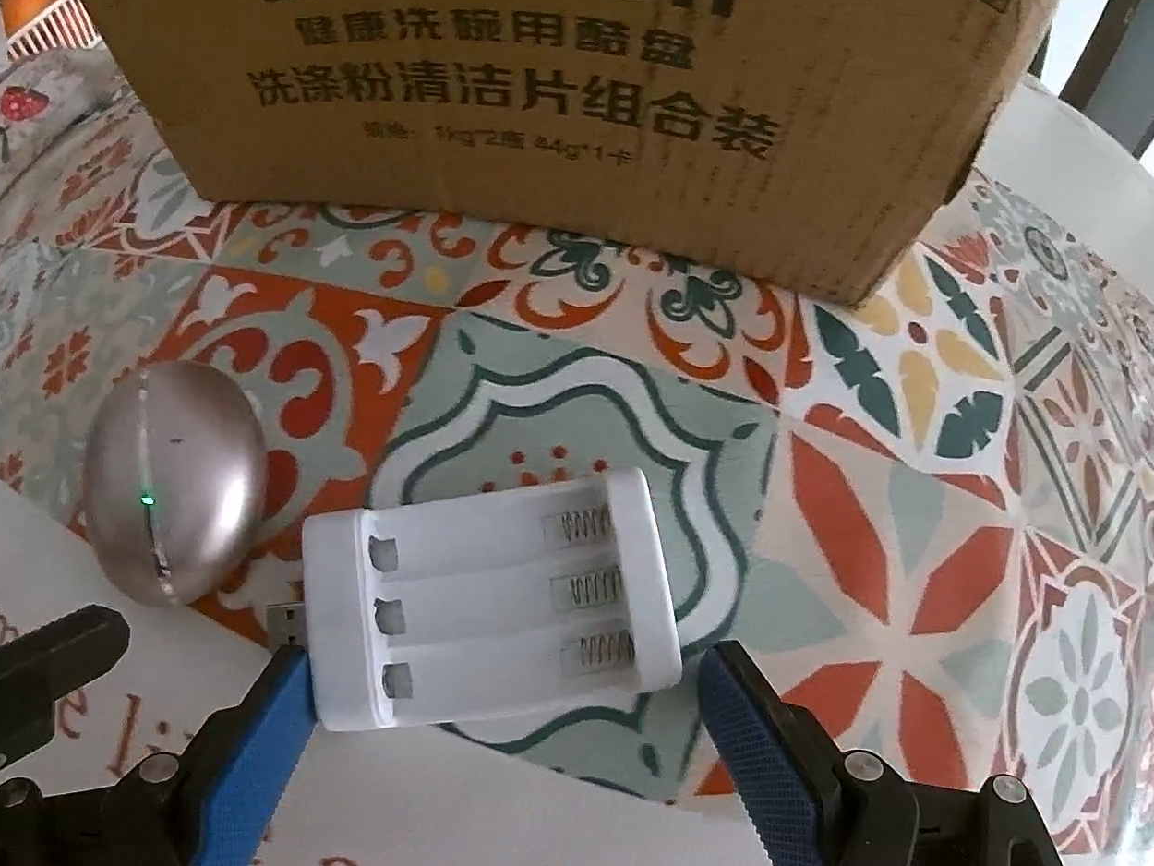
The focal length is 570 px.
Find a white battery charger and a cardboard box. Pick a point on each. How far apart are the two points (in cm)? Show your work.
White battery charger: at (514, 602), depth ~ 11.3 cm
Cardboard box: at (755, 68), depth ~ 8.1 cm
Offset across the image ~ 11.7 cm
Depth offset = 11.3 - 8.1 = 3.2 cm
Straight-line distance = sqrt(offset across the image**2 + depth offset**2) = sqrt(11.7**2 + 3.2**2) = 12.1 cm
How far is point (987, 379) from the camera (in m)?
0.134
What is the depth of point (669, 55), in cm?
8.6
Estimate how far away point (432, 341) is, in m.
0.145
